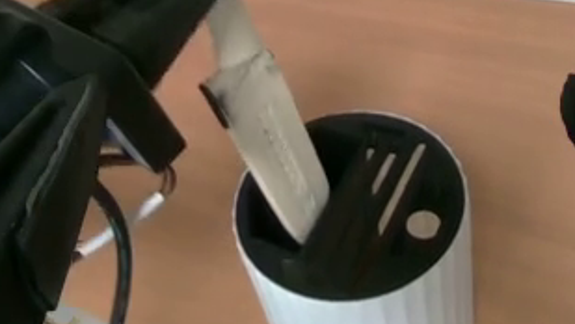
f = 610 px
The z-distance from the camera to the spot at x=523, y=265 is 56 centimetres.
Checking the spot at x=481, y=97 against the white ribbed cylindrical holder at x=361, y=311, the farther from the camera turns out to be the spot at x=481, y=97.
The estimated depth of the spot at x=334, y=79 from the camera is 77 centimetres.
When the spot at x=95, y=265 and the spot at x=360, y=257 are compared by camera distance, the farther is the spot at x=95, y=265.
The depth of the spot at x=544, y=60 is 71 centimetres.
